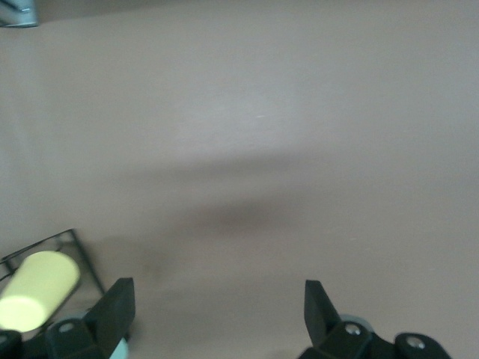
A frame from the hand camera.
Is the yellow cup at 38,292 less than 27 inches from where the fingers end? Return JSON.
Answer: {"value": true}
